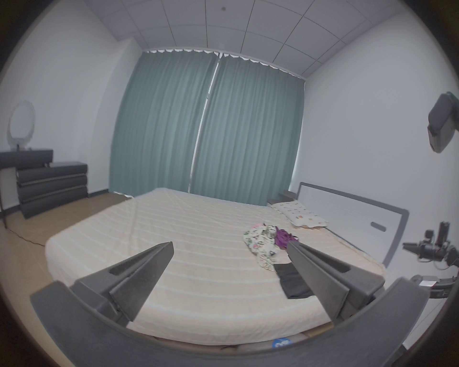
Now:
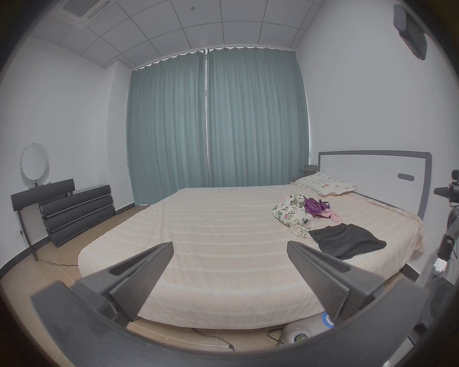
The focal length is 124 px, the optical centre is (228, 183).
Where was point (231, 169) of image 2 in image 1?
[213, 178]
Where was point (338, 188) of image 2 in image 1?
[311, 222]
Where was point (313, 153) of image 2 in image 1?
[295, 181]
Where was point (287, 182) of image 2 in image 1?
[265, 204]
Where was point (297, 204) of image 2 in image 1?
[268, 234]
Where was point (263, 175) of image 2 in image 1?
[243, 191]
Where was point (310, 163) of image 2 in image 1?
[290, 189]
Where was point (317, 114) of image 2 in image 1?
[308, 145]
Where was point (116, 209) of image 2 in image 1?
[89, 192]
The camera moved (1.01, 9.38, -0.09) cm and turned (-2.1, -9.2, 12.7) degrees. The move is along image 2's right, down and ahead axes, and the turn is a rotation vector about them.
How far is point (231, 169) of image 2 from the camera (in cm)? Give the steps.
In image 1: (213, 178)
Lens distortion: small
Without the rotation = (213, 178) rotated by (2.1, 9.2, -12.7) degrees = (232, 175)
Shift in y = 175 - 169 = 6 px, too small to triangulate
Estimated depth ~ 195.5 cm
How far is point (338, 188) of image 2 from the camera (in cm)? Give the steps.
In image 1: (311, 222)
Lens distortion: too large to triangulate
Estimated depth ~ 96.8 cm
